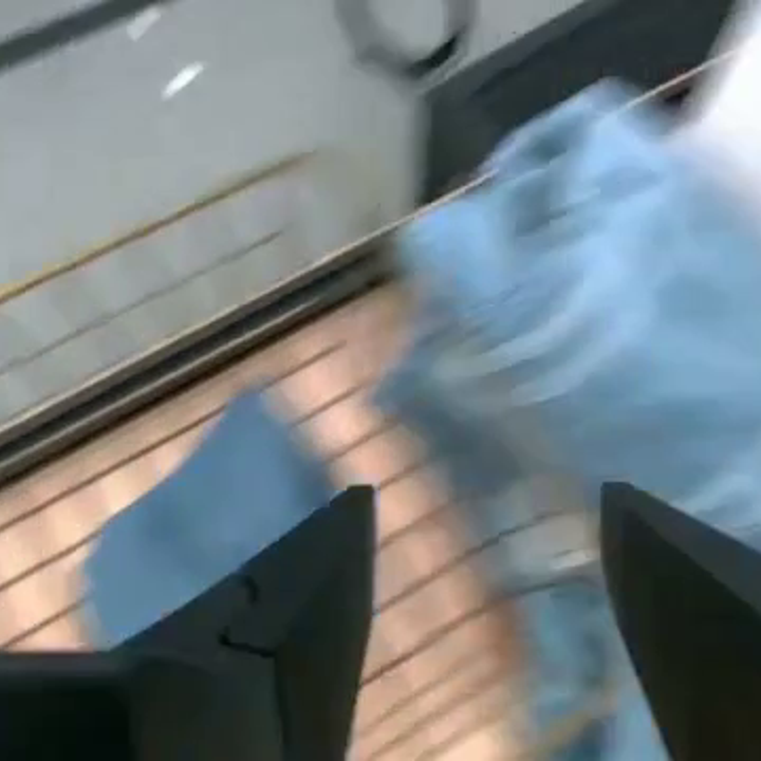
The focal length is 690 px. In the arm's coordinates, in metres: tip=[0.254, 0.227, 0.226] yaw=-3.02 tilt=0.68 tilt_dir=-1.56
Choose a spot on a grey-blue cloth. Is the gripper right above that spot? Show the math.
Grey-blue cloth: at (193, 529)
Spot straight below the gripper: (402, 580)
Offset right in the image ≈ -0.091 m
Offset up in the image ≈ 0.019 m
Image right, in the arm's axes = (cos(yaw), sin(yaw)) = (cos(-3.02), sin(-3.02)) = (-0.993, -0.121)
Image up, in the arm's axes = (-sin(yaw), cos(yaw)) = (0.121, -0.993)
Move = offset right × image right + offset up × image up = -0.091 × (-0.993, -0.121) + 0.019 × (0.121, -0.993) = (0.093, -0.008) m
New position = tip + move = (0.254, 0.227) + (0.093, -0.008) = (0.347, 0.219) m
Length of the move = √(0.093² + (-0.008)²) = 0.093 m
Lined up (within 0.02 m)? 0.093 ≥ 0.02, so no
